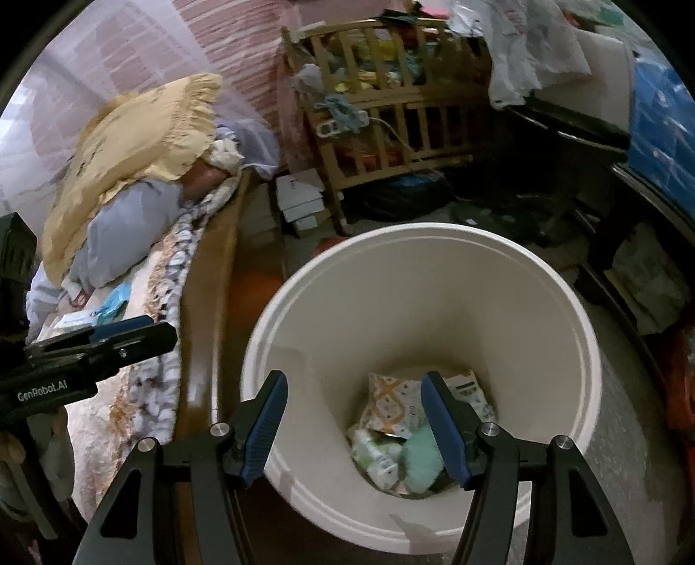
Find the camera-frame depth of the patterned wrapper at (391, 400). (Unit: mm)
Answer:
341 mm.
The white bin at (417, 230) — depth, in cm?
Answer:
24.7 cm.
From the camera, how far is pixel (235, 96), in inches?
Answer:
24.3 in.
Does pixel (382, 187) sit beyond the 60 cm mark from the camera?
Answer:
Yes.
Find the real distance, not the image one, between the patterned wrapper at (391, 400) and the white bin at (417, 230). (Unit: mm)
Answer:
219 mm.
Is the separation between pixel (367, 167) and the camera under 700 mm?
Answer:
No.
